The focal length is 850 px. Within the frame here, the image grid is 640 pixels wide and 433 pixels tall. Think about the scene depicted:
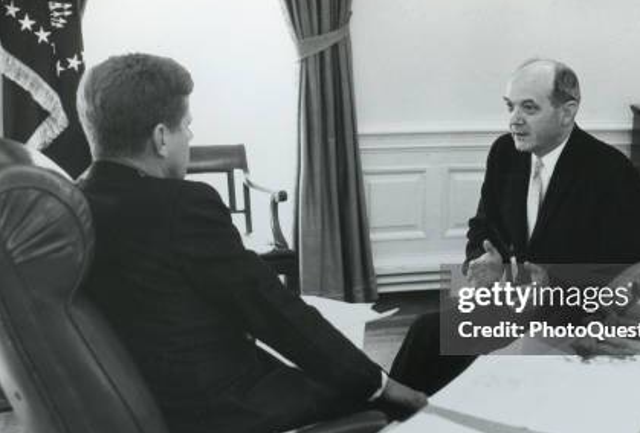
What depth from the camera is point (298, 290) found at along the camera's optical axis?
3590mm

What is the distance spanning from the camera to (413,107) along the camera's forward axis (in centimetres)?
411

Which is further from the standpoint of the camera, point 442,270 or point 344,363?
point 442,270

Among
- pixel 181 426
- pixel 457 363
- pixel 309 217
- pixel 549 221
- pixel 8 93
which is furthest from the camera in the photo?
pixel 309 217

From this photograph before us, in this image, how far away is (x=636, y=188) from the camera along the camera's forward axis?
233cm

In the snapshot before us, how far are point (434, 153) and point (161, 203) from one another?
2.87 meters

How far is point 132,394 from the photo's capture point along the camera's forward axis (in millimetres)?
1269

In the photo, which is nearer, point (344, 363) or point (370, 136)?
point (344, 363)

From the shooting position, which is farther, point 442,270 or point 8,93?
point 442,270

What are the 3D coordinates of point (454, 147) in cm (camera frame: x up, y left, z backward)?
(34, -66, -416)

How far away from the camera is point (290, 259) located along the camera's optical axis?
3.24 meters

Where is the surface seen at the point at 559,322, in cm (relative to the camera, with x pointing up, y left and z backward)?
(-26, -58, -205)

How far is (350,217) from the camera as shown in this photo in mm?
3978

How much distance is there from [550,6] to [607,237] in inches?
83.2

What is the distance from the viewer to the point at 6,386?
1.23 m

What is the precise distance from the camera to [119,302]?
1431 millimetres

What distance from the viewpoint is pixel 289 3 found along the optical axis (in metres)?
3.79

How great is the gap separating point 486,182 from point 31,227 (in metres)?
1.74

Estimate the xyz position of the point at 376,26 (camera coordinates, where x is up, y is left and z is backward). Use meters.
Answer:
(0.90, -0.27, -4.01)

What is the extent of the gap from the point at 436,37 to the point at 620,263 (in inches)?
82.1

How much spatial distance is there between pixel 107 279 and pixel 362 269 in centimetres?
270

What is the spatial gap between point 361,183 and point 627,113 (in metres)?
1.42

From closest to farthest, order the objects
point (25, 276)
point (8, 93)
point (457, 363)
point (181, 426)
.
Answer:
1. point (25, 276)
2. point (181, 426)
3. point (457, 363)
4. point (8, 93)
